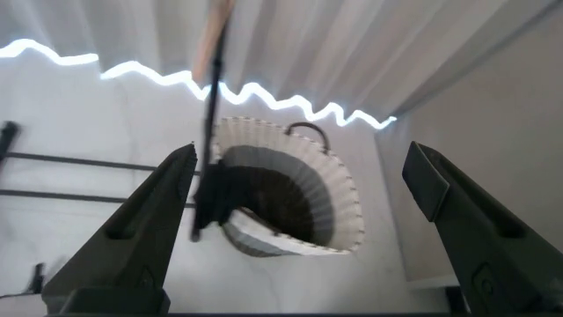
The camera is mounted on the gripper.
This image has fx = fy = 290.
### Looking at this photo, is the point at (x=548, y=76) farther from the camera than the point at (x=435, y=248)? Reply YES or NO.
NO

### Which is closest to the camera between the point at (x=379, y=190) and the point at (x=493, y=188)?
the point at (x=493, y=188)

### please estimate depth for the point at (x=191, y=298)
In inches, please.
40.3in

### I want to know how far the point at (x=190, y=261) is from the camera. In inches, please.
42.3in

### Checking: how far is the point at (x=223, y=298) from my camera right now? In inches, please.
41.6in

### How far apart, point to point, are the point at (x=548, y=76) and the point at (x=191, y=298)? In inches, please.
56.9in

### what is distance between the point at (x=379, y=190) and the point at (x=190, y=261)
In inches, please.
38.1in

